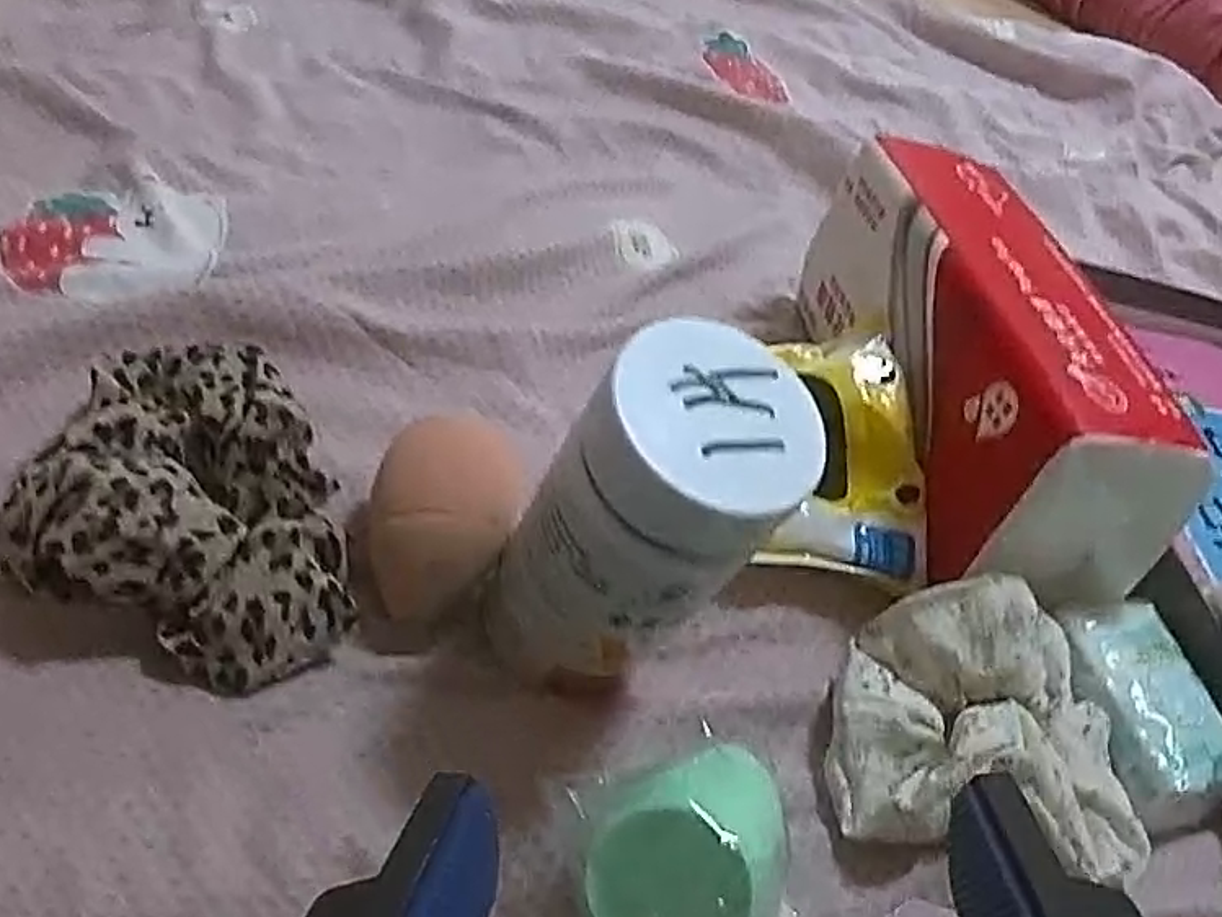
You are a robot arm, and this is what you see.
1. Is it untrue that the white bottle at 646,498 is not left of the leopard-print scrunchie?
No.
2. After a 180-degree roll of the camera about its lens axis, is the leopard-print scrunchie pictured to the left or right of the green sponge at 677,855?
Right.
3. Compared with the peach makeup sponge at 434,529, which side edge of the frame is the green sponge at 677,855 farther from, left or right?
Left.
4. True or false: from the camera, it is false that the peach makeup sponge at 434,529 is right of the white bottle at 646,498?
True.
